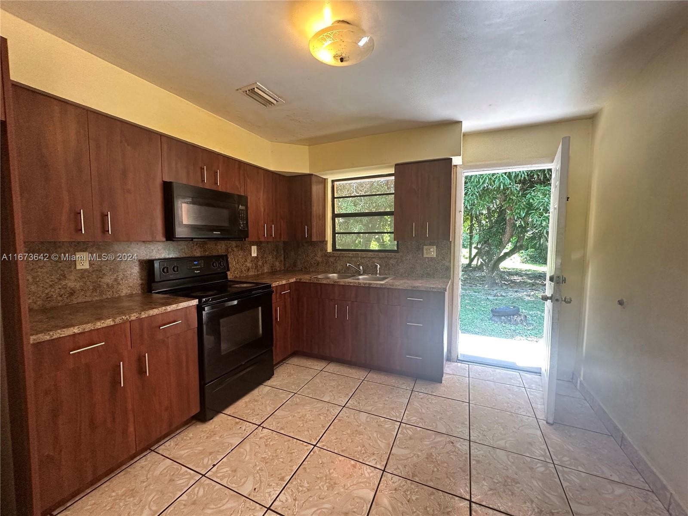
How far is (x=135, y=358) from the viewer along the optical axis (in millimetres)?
1563

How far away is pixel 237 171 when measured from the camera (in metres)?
2.62

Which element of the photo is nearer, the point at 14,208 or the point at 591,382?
the point at 14,208

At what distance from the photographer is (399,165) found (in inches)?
109

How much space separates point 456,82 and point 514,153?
48.0 inches

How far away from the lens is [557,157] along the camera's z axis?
2047 mm

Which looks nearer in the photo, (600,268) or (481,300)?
(600,268)

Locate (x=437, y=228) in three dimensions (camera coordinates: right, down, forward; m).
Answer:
(0.94, -0.29, 2.68)

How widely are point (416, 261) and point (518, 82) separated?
176 cm

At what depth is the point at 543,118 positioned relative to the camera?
239 centimetres

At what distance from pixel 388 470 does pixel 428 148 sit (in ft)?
8.49

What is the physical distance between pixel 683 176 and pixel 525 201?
4003mm

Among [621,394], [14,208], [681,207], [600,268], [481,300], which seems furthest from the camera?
[481,300]

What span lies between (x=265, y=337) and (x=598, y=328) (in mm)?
2798

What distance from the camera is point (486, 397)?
226 centimetres

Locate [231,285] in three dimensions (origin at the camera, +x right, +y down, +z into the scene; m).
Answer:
(-1.05, 0.26, 2.47)

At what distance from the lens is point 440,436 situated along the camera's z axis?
1805 millimetres

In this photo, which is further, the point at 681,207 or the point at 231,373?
the point at 231,373

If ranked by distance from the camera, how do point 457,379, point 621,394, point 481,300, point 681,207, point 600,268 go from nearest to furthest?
point 681,207 < point 621,394 < point 600,268 < point 457,379 < point 481,300

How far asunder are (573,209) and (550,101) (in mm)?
1013

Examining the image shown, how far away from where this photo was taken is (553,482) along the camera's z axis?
1455 mm

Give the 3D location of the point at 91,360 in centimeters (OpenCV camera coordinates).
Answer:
(-131, 53, 137)

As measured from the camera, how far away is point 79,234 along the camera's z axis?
157cm
